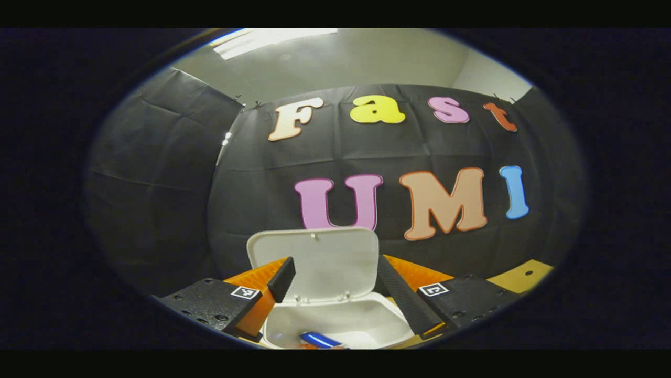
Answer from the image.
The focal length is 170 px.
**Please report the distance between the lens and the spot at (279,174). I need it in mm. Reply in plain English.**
The camera is 640 mm from the spot at (279,174).

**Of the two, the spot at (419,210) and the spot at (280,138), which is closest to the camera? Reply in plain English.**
I'd say the spot at (419,210).

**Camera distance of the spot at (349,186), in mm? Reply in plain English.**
565 mm or so.

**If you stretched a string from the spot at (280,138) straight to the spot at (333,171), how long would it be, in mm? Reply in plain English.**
Approximately 330 mm.

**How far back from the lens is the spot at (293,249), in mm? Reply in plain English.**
Its depth is about 214 mm.

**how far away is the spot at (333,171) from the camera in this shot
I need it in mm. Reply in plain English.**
The camera is 588 mm from the spot at (333,171).

